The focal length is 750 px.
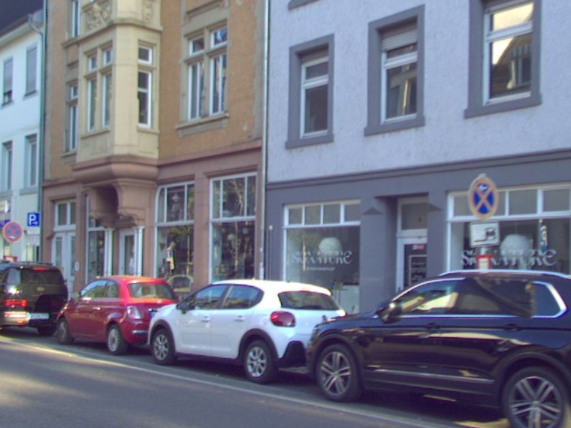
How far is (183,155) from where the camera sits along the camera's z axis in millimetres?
19888

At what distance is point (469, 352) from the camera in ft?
25.7

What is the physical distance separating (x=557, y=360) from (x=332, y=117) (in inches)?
478

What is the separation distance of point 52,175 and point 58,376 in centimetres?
1563

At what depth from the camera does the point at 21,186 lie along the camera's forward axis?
27600mm

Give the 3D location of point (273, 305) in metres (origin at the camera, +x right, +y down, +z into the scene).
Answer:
(-0.19, 1.29, 10.77)

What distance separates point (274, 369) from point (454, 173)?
17.2 feet

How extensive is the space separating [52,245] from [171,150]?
8.09 metres

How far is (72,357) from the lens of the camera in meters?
13.7

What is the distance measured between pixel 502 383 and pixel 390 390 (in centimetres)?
144

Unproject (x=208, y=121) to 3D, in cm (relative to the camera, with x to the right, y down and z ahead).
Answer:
(-195, -225, 1896)

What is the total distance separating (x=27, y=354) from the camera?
1390cm

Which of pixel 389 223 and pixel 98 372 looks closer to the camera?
pixel 98 372

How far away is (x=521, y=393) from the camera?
24.3ft

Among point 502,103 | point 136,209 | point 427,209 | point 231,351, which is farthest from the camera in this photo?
point 136,209

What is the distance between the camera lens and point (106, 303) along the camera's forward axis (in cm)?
1432

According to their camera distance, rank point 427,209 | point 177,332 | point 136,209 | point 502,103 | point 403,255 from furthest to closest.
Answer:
1. point 136,209
2. point 403,255
3. point 427,209
4. point 502,103
5. point 177,332

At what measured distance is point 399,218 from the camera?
1515 centimetres

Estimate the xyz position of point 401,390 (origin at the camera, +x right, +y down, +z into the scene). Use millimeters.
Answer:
(1300, 1940, 8383)

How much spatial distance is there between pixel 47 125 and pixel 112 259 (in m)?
6.69

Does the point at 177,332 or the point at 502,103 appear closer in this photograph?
the point at 177,332

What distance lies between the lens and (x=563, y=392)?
7.03m

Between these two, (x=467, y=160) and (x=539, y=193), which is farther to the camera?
(x=467, y=160)
